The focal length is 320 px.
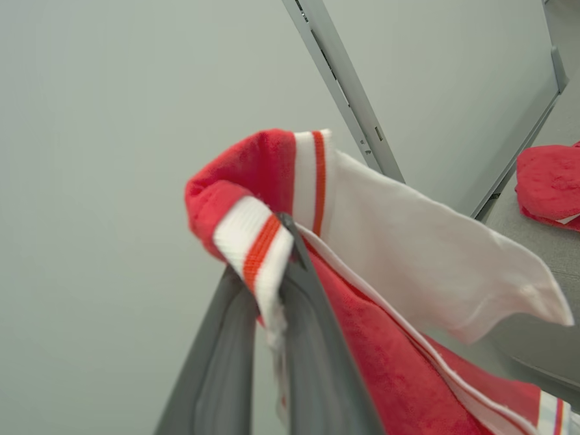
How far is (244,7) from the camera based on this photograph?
1.735 ft

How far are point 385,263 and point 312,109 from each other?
526 millimetres

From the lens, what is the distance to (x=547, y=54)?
1.15 meters

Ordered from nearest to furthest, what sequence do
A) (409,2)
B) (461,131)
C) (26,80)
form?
(26,80)
(409,2)
(461,131)

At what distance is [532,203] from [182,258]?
0.54m

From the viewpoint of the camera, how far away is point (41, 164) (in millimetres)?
387

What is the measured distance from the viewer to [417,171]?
2.724 ft

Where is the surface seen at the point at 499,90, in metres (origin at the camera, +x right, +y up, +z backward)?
(0.628, 0.381, -0.995)

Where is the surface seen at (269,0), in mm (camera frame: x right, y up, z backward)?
(-35, 380, -556)

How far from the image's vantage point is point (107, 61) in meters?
0.42

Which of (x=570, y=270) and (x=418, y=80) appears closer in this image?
(x=570, y=270)

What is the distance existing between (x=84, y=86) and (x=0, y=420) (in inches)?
19.22

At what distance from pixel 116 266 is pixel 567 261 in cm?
64.4

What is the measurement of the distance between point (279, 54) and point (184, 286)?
1.472 feet

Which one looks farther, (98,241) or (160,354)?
(160,354)

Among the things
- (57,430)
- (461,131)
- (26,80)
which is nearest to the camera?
(26,80)

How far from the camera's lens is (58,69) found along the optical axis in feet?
1.27

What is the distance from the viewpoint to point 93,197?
0.43 meters

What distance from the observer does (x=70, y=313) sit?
426 millimetres

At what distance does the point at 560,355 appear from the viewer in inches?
19.41

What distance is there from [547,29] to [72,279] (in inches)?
61.70

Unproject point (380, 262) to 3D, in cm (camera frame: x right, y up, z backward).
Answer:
(4.7, -2.3, -16.8)

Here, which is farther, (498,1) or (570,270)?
(498,1)
